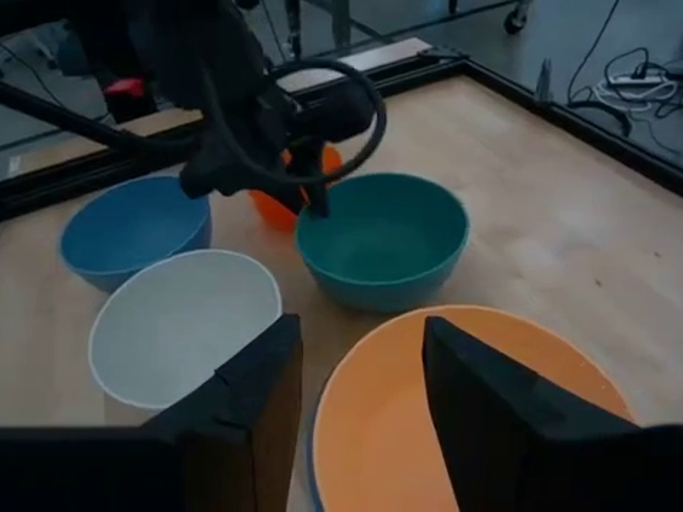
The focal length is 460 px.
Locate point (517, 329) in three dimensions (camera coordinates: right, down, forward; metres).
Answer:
(0.111, 0.047, 0.300)

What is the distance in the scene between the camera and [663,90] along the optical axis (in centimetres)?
225.6

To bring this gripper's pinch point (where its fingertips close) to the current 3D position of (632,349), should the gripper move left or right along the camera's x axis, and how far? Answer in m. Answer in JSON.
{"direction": "right", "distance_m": 0.230}

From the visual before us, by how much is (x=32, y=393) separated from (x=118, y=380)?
139 millimetres

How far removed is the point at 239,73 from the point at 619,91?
8.235 feet

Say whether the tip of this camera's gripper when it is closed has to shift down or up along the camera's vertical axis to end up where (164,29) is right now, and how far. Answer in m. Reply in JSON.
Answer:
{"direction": "up", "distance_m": 0.155}

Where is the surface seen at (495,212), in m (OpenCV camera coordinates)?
(0.168, -0.048, 0.518)

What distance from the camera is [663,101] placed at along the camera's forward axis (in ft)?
7.205

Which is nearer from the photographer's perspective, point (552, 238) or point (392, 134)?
point (552, 238)

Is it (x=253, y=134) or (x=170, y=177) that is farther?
(x=170, y=177)

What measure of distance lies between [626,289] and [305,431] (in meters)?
0.311

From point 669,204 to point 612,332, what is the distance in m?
0.198

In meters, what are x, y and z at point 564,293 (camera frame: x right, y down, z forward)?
(0.200, 0.034, 0.429)

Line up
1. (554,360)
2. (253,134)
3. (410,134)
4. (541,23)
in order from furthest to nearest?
1. (541,23)
2. (410,134)
3. (253,134)
4. (554,360)

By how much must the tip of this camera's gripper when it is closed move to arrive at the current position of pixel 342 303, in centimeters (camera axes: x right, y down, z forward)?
(-0.4, 2.6, 32.9)

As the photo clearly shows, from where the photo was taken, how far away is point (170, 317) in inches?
15.75

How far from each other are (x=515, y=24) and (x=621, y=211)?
2971mm

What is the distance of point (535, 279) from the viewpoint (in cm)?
44.4

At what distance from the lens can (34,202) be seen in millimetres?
607

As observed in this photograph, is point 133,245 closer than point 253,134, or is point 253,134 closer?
point 253,134

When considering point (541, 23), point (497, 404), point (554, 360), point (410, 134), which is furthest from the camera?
point (541, 23)

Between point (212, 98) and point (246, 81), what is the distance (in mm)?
27

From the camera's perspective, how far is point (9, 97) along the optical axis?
0.528m

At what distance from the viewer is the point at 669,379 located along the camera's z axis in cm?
36.4

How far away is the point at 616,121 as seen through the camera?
6.899 ft

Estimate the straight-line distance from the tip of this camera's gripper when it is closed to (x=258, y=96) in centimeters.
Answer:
26.5

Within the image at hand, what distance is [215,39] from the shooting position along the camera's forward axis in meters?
0.278
